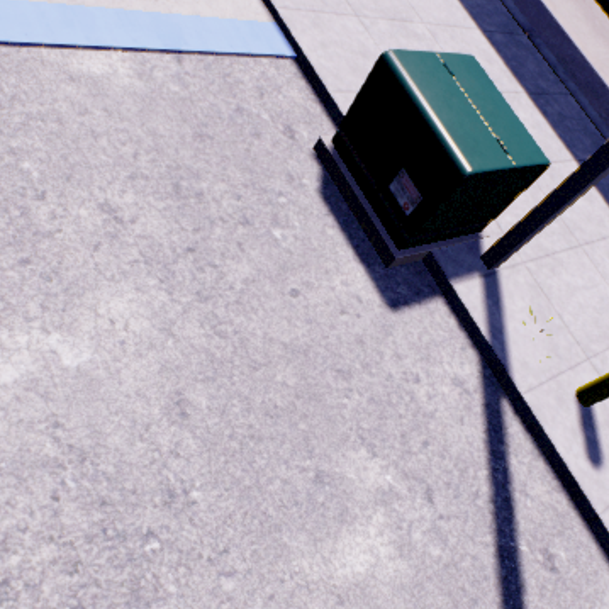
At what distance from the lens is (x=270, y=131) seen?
5731 millimetres

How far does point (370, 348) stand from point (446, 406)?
857 millimetres

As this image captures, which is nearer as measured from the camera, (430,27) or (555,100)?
(430,27)

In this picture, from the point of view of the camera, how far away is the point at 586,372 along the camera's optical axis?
5.63 m

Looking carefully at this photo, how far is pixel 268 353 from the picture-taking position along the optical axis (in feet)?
13.9

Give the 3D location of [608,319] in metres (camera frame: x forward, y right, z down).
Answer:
(6.34, 3.47, 0.23)

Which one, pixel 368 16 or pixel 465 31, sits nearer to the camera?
pixel 368 16

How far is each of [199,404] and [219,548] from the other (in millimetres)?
1000

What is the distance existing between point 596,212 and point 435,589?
19.1 feet

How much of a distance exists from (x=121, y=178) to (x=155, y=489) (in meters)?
2.56

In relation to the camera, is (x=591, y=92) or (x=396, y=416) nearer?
(x=396, y=416)

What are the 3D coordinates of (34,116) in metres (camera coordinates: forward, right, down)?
(4.55, -2.12, -1.42)

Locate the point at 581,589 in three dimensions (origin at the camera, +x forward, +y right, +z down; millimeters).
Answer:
(4251, 2324, 2401)

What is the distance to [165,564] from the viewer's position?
304 centimetres

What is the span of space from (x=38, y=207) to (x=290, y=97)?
311cm

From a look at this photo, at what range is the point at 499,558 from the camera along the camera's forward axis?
4.08 meters

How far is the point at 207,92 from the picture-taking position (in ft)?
18.5

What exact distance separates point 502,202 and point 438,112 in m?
1.27

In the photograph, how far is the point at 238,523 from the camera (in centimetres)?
337

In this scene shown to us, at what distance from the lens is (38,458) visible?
3.10m

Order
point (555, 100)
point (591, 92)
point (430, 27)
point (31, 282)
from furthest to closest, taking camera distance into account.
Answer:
point (591, 92)
point (555, 100)
point (430, 27)
point (31, 282)

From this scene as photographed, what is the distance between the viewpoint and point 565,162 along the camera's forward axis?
795 cm

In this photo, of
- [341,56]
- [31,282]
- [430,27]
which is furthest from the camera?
[430,27]
